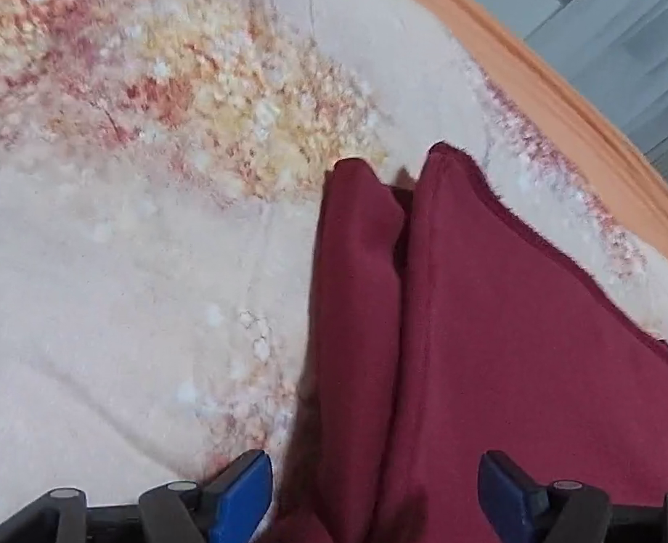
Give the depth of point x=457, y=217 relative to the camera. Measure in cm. Somewhere near 25.0 centimetres.
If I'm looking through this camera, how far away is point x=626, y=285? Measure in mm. Roughly 354 millimetres.
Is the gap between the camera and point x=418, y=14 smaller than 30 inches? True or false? True.
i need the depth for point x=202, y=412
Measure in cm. About 14.9 centimetres.
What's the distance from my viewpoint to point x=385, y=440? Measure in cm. Approximately 16.4 centimetres.
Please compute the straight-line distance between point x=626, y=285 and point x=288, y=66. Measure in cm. They're about 27.9 centimetres apart.
